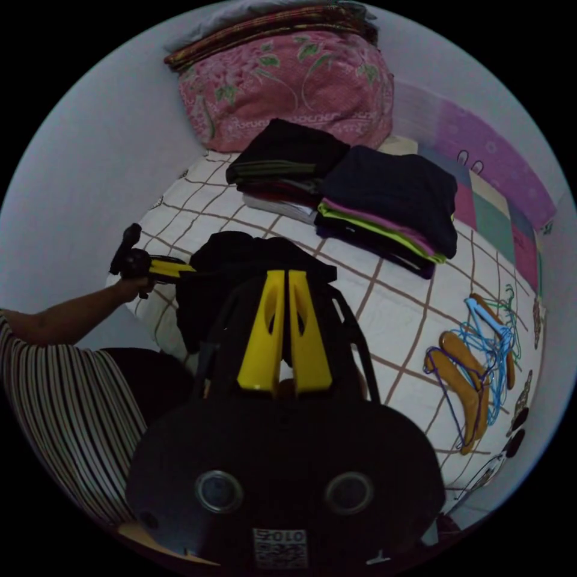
**Okay, the spot at (183, 249) versus the spot at (396, 180): which one's closer to the camera? Answer in a sentence.**
Of the spot at (183, 249) and the spot at (396, 180), the shallower in depth is the spot at (396, 180).

**i need the depth for the spot at (372, 232)
Answer in a sentence.**
In this image, the depth of the spot at (372, 232) is roughly 509 millimeters.

**Which has more distance from the camera: the spot at (315, 158) or the spot at (389, 184)? Answer in a sentence.**
When the spot at (389, 184) and the spot at (315, 158) are compared by camera distance, the farther is the spot at (315, 158).

**Compare the spot at (237, 153) with the spot at (253, 203): which one is closer to the camera? Answer in a sentence.**
Between the spot at (237, 153) and the spot at (253, 203), the lens is nearest to the spot at (253, 203).

